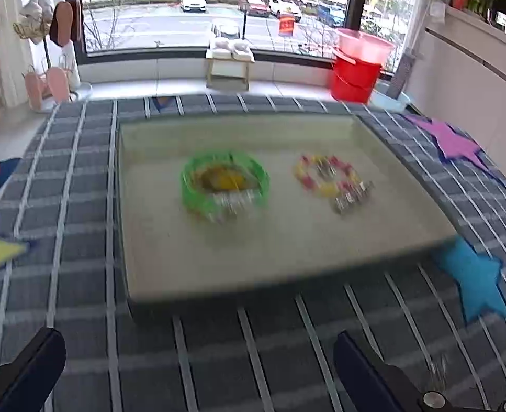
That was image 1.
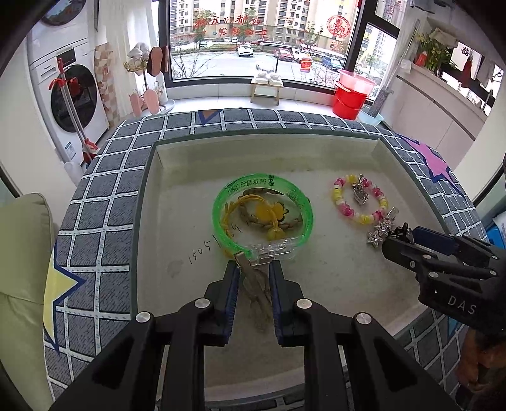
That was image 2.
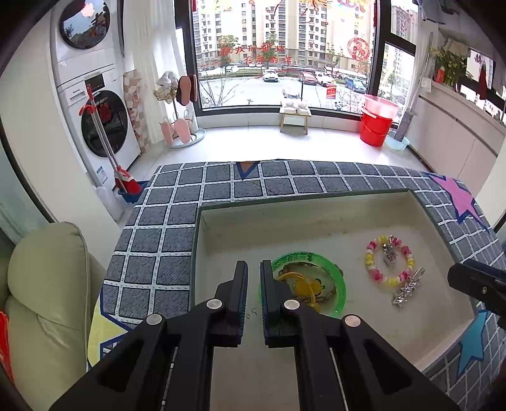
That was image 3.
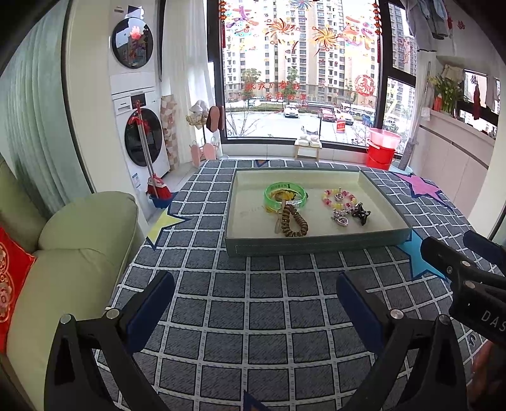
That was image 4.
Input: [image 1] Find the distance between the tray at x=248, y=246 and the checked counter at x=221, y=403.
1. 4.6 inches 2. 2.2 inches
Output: 1
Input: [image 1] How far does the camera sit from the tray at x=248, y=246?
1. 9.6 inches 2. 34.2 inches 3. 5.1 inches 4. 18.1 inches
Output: 1
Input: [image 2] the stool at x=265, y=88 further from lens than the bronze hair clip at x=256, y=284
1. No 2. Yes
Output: 2
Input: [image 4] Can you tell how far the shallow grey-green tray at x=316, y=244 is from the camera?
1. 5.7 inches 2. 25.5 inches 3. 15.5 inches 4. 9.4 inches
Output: 4
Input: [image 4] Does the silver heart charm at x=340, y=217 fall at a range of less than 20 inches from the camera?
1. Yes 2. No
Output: 1
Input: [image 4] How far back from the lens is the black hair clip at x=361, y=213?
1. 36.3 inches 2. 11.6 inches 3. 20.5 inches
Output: 2
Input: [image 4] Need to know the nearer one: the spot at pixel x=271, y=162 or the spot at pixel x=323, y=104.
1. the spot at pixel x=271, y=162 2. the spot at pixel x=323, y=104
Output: 1
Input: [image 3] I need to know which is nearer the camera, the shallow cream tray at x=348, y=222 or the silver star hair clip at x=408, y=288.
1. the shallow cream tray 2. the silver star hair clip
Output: 2
